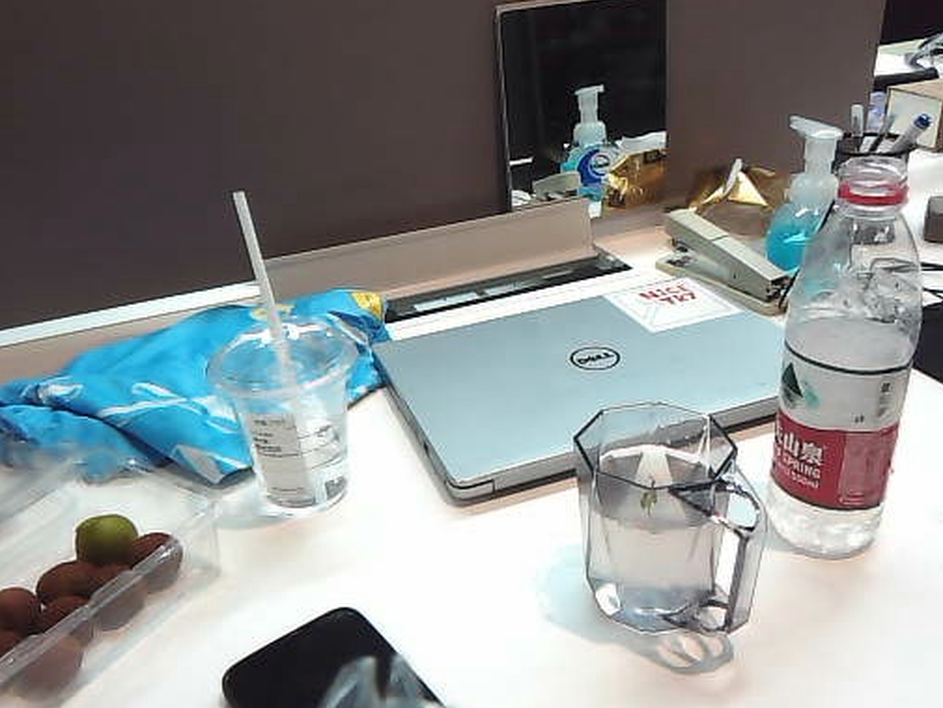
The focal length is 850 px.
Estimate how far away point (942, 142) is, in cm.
118.3
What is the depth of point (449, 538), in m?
0.537
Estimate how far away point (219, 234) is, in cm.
86.8
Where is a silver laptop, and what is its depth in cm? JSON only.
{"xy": [493, 395], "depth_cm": 65.0}
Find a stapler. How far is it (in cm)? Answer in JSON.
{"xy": [710, 254], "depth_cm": 84.0}
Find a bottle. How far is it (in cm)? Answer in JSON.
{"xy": [854, 301], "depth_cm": 43.0}
